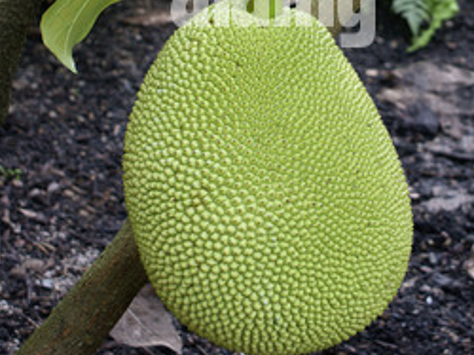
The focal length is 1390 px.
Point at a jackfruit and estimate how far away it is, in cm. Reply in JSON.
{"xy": [264, 185], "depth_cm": 115.7}
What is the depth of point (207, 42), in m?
1.214
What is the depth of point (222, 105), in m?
1.180
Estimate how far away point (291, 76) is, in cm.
119.9
